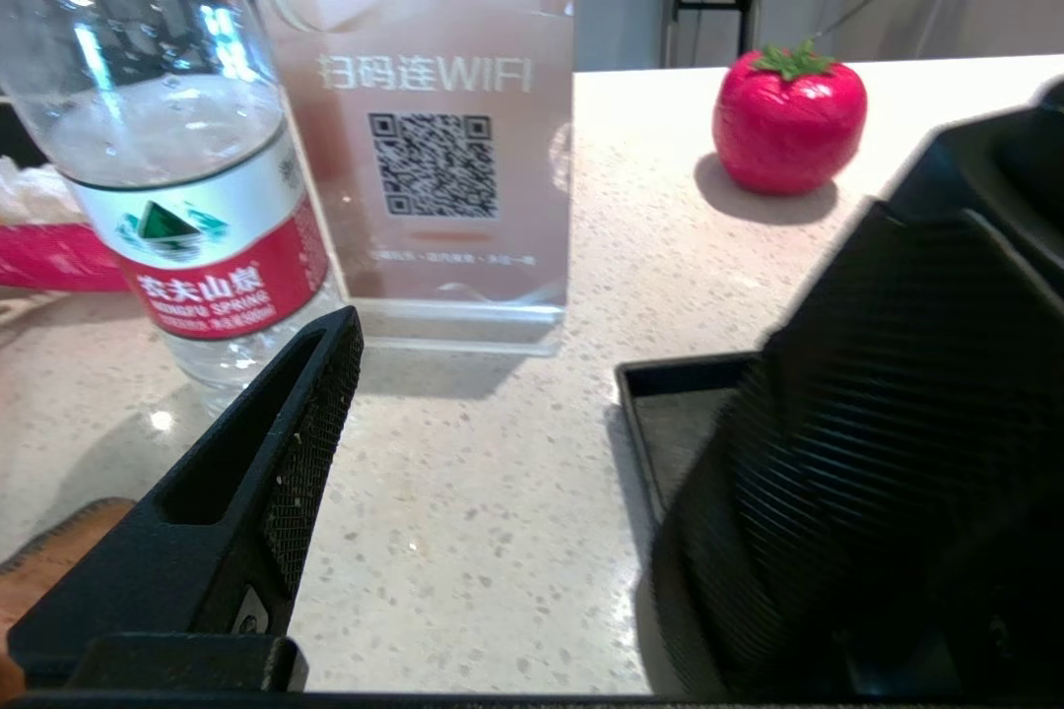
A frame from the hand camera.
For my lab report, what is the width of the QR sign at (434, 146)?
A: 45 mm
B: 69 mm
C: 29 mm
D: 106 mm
A
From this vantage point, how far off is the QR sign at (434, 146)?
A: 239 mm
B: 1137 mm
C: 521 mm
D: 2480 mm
A
